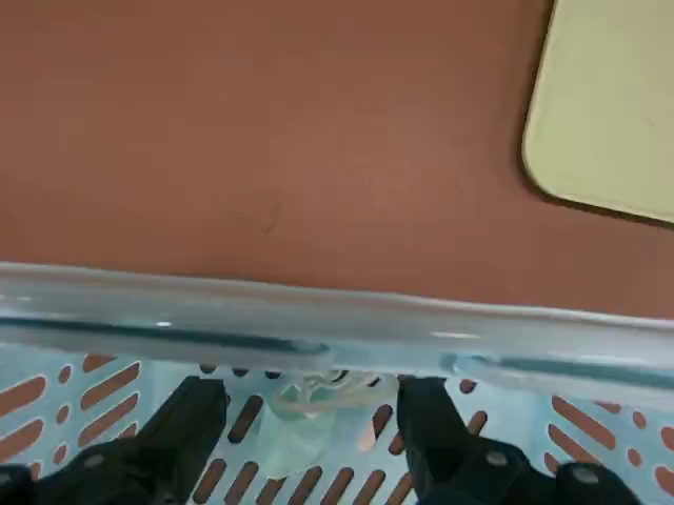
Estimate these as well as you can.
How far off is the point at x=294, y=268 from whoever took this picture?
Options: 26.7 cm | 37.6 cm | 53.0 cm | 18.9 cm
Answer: 26.7 cm
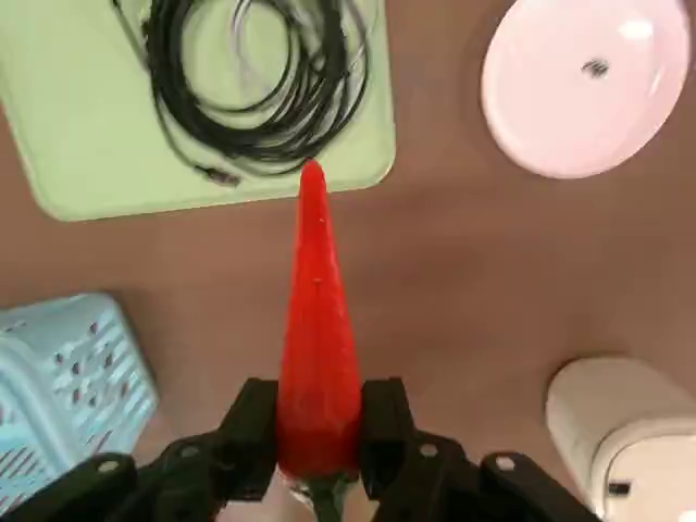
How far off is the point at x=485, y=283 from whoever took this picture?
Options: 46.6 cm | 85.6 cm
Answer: 46.6 cm
